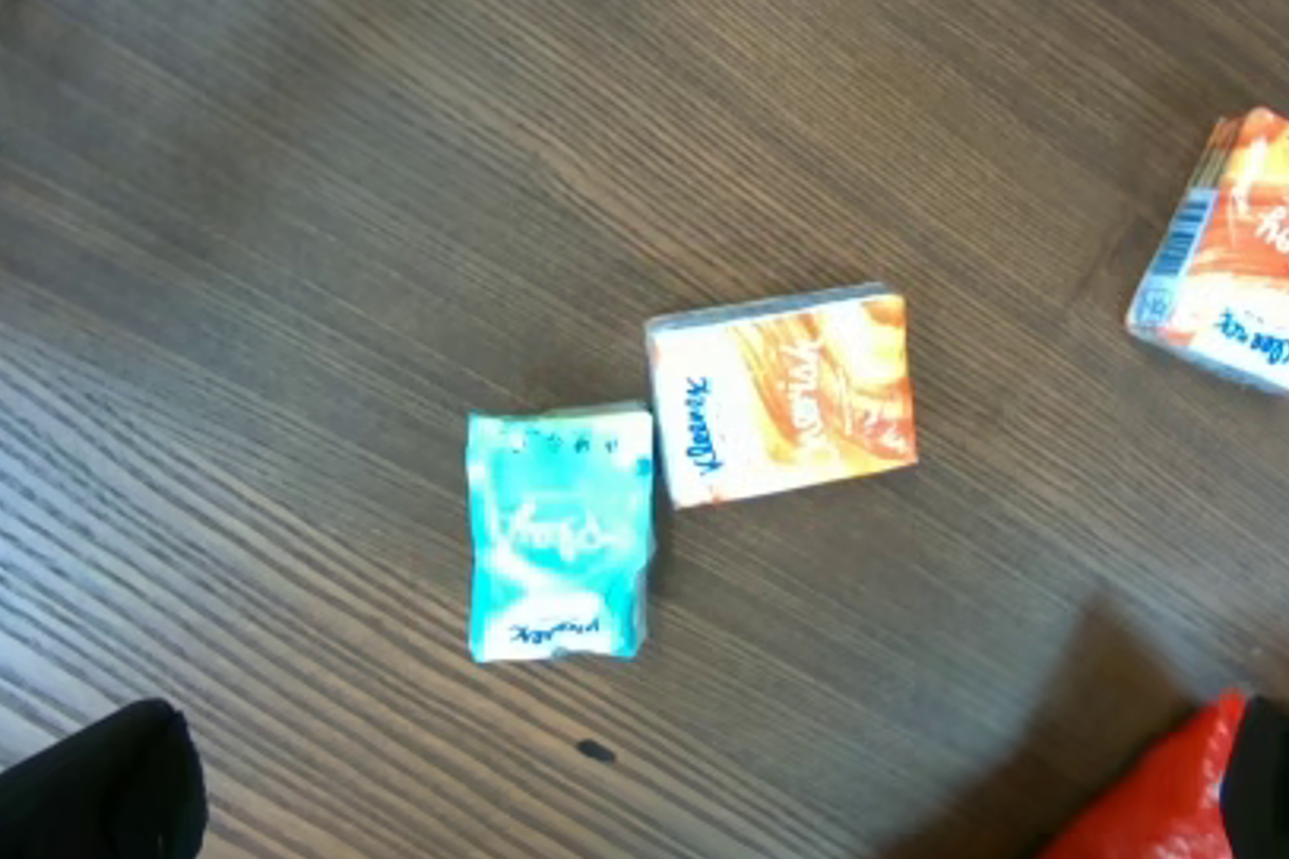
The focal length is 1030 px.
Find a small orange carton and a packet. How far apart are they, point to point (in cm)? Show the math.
Small orange carton: pixel (1287, 210), depth ~ 29.8 cm
Packet: pixel (562, 473), depth ~ 27.5 cm
Difference in the image plane ~ 22.1 cm
Depth difference = 29.8 - 27.5 = 2.3 cm
Straight-line distance = sqrt(difference in the image plane**2 + depth difference**2) = sqrt(22.1**2 + 2.3**2) = 22.2 cm
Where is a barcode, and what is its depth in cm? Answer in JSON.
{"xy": [1189, 226], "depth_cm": 31.0}
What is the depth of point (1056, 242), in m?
0.322
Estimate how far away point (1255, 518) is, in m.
0.348
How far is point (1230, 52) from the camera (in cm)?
31.9
